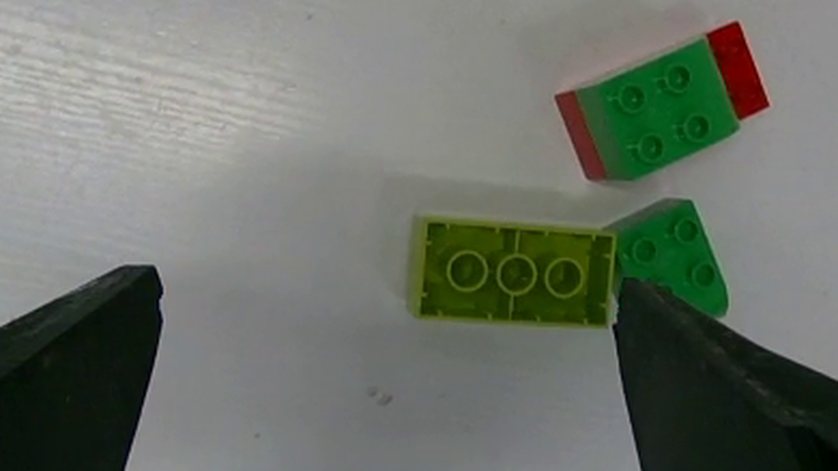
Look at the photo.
Should the operator aim the camera further left or right to frame the green brick at pixel <662, 110> in the middle?
right
Supposing the image were spun a quarter turn twice, would the green brick at pixel <662, 110> lie to the left or right of the green lego at pixel <490, 272>?
left
